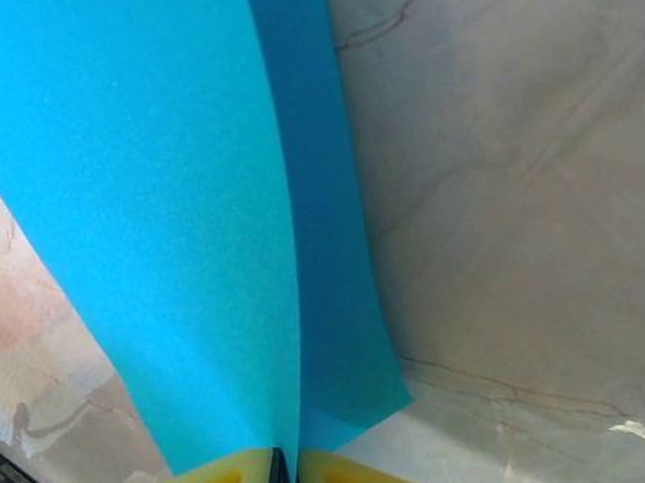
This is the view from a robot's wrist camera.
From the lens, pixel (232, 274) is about 0.091 m away.
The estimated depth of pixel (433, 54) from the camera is 0.063 m.
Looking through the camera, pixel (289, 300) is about 0.084 m away.
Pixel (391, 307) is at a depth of 0.087 m.
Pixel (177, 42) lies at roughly 0.072 m from the camera.
